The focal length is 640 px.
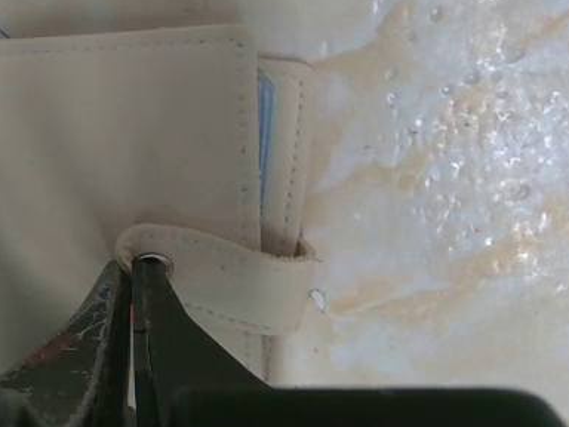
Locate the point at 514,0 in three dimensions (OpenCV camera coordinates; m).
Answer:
(0.046, -0.044, 0.142)

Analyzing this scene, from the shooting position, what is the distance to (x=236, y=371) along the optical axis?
0.279 feet

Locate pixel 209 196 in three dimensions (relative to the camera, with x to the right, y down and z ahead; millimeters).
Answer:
(-17, -4, 147)

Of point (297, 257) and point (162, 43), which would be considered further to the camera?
point (297, 257)

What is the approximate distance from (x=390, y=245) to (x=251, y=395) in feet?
0.42

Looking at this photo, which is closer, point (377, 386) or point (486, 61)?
point (486, 61)

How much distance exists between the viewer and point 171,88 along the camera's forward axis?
14.1cm

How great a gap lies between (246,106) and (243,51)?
12 mm

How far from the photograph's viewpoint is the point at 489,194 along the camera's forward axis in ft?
0.51

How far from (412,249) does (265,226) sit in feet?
0.12

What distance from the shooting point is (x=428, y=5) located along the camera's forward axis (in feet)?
0.47

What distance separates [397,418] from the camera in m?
0.04

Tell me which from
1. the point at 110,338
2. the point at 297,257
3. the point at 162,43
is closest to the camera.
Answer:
the point at 110,338

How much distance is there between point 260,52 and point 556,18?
0.06 meters

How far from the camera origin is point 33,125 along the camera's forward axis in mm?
144

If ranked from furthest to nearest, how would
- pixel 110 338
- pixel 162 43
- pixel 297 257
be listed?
pixel 297 257
pixel 162 43
pixel 110 338

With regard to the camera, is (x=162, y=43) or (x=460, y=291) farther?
(x=460, y=291)

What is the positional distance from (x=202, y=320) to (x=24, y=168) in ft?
0.19

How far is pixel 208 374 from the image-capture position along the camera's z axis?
0.08 metres

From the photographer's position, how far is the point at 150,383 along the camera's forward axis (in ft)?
0.26

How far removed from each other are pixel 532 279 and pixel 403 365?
37 mm

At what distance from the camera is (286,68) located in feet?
0.48

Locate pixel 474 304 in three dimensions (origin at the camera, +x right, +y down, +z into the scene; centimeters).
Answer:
(4.4, 2.1, 16.5)
